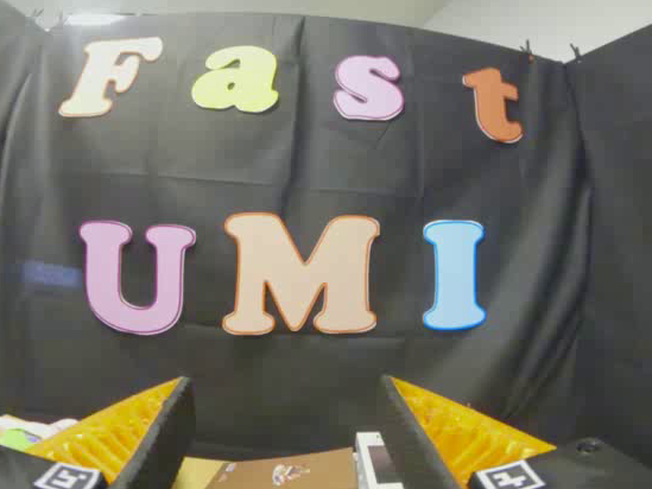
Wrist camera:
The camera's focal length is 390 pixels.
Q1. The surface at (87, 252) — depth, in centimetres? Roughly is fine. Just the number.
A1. 88

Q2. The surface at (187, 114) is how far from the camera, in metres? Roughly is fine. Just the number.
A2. 0.97

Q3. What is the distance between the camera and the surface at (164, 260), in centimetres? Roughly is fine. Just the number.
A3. 90

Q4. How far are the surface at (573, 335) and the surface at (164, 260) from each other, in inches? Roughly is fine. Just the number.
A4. 44

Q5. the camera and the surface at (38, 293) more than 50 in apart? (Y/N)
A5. N

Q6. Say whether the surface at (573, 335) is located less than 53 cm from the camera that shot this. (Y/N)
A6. N

